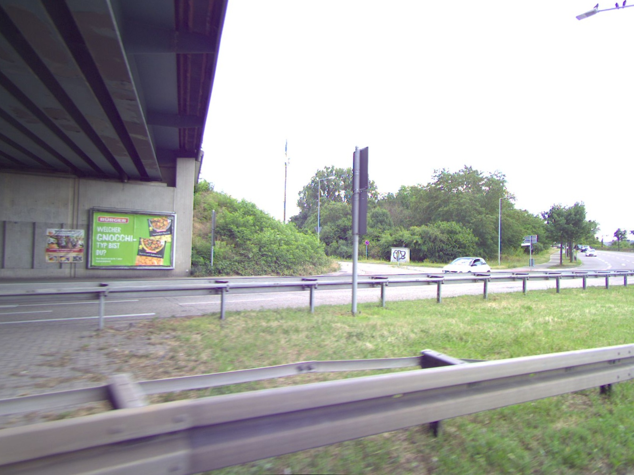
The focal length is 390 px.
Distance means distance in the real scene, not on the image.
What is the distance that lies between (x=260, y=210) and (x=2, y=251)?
1569 cm

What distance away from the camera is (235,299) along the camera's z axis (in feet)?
38.9

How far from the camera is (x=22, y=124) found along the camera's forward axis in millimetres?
13572

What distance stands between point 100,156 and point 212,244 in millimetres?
7809

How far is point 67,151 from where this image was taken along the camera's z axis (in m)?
15.2

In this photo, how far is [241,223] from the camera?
25.8m

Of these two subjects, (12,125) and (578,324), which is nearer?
(578,324)

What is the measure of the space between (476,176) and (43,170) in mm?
60061

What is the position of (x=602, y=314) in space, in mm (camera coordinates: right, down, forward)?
(6439, 1682, 8933)

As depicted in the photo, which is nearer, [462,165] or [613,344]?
[613,344]

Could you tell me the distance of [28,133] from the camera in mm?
14374

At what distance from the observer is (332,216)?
68468 mm

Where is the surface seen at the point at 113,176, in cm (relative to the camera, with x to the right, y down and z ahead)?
(-1030, -297, 1954)

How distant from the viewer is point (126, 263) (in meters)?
18.8

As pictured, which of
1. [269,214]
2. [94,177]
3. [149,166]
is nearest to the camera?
[149,166]

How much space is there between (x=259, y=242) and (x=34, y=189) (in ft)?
38.4

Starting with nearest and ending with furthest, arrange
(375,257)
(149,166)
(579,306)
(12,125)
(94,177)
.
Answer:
(579,306), (12,125), (149,166), (94,177), (375,257)

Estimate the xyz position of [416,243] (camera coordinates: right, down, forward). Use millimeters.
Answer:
(13550, 788, 53366)

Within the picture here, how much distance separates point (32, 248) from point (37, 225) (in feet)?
3.28

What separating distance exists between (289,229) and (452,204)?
40.1 m

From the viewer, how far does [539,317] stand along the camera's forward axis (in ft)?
26.5

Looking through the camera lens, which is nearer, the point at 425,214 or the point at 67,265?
the point at 67,265

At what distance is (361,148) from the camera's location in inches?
334
